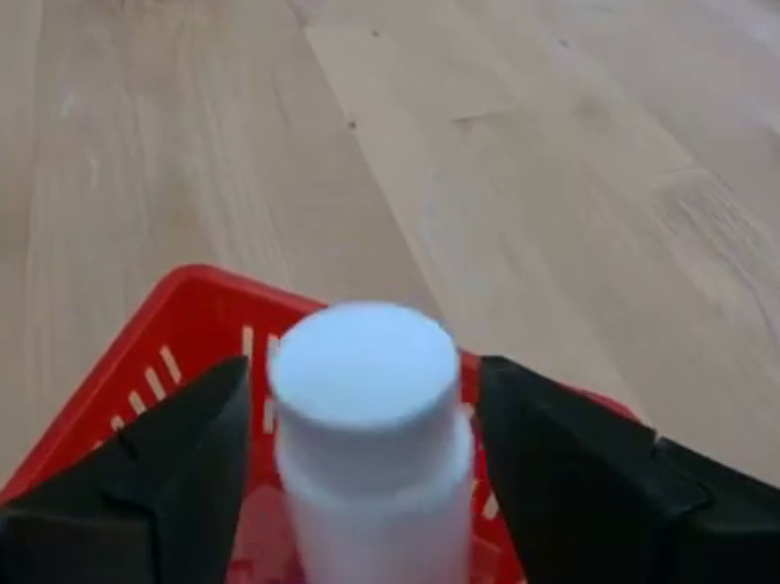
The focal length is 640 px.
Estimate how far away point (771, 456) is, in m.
0.186
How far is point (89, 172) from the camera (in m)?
0.274
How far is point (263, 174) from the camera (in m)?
0.272
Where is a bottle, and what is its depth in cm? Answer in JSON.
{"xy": [372, 442], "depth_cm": 8.8}
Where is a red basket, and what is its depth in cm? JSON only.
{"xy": [210, 316], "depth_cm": 16.3}
